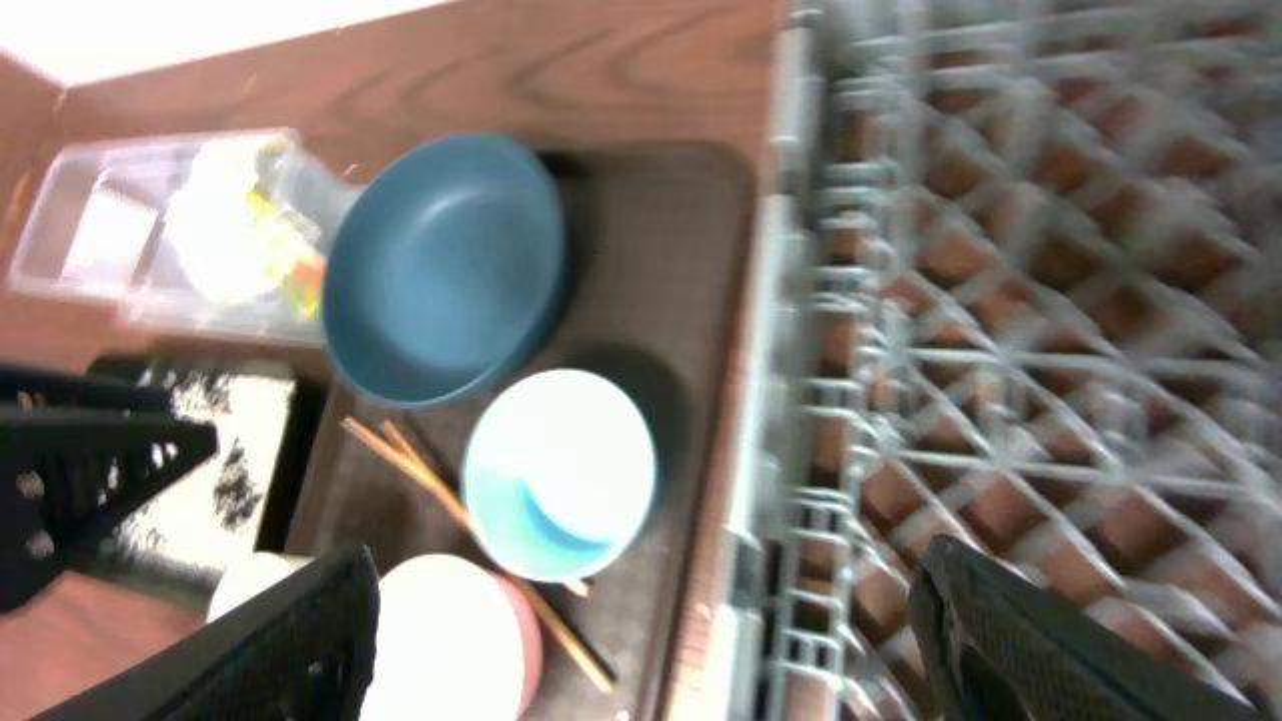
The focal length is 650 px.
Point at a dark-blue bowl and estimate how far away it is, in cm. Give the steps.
Pixel: (447, 259)
Opposite edges: (444, 139), (444, 399)
Size in pixels = 399 - 139 = 260 px
Real size ≈ 19.3 cm
Depth = focal length × real size / size in pixels = 650 × 19.3 / 260 = 48.2 cm
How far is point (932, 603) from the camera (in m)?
0.09
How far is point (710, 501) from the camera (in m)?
0.38
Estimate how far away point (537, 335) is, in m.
0.43
